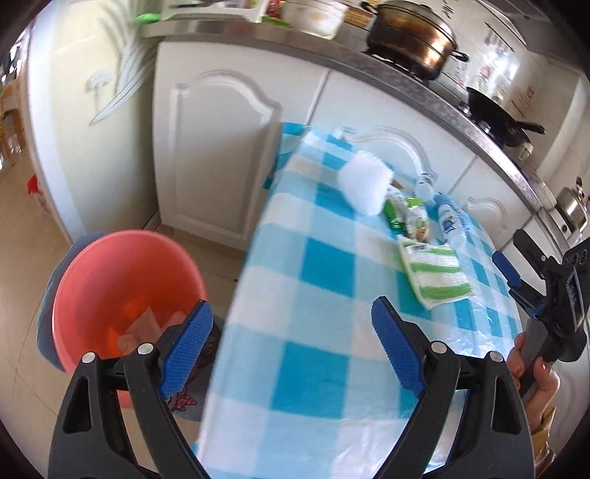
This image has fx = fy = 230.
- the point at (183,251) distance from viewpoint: 262 mm
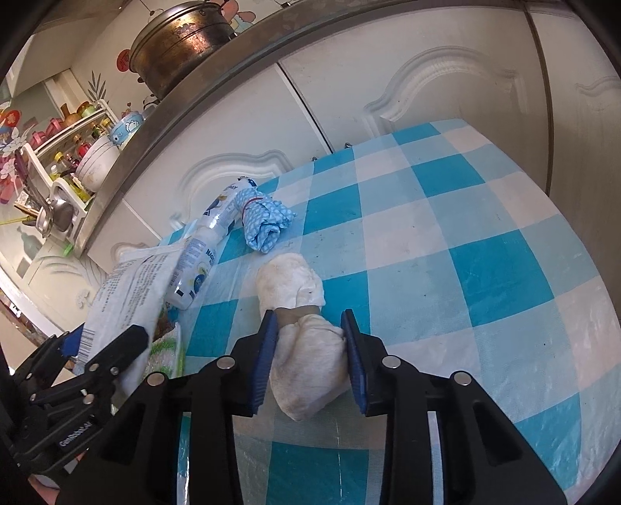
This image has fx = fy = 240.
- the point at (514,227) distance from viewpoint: 115 mm
